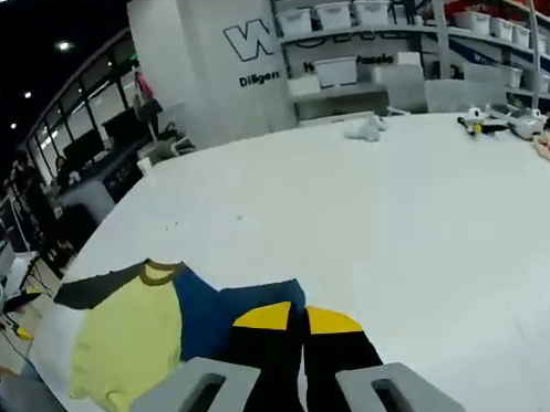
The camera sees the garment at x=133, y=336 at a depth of 34 cm.
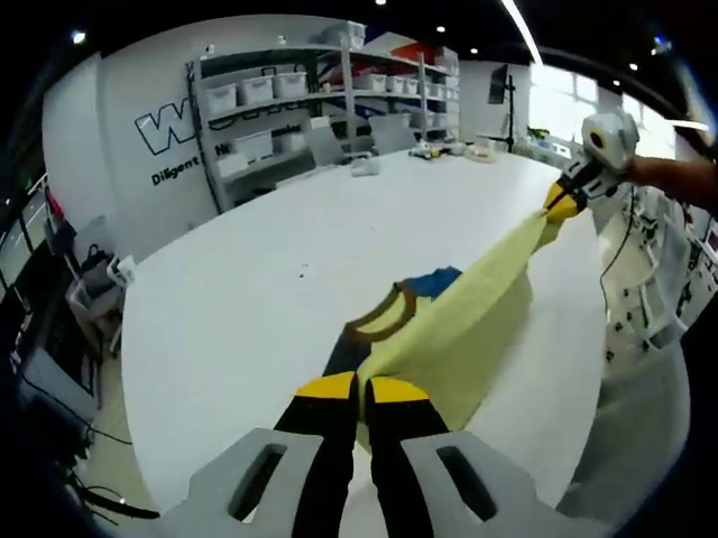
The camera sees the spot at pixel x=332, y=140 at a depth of 210 cm.
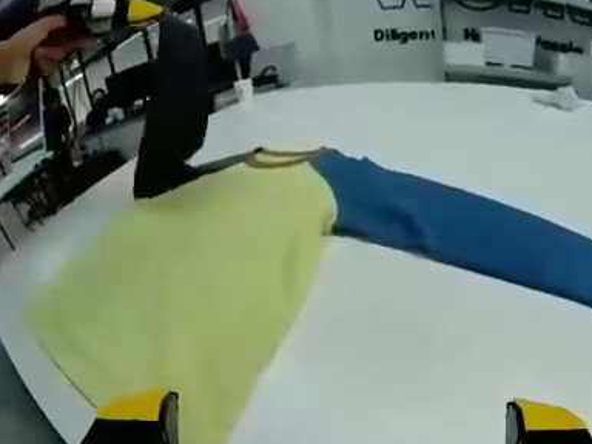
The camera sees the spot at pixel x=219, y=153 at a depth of 62 cm.
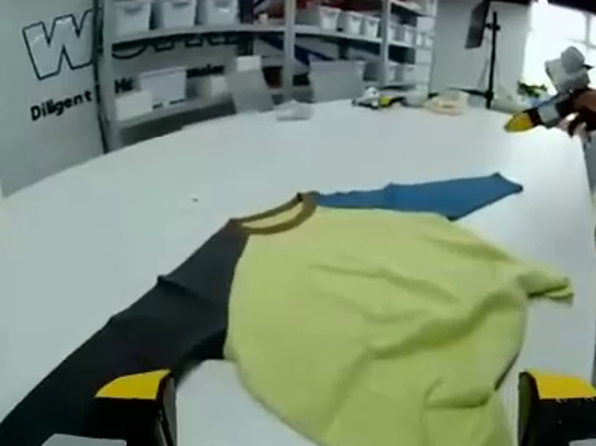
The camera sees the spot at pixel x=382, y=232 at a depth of 41 cm.
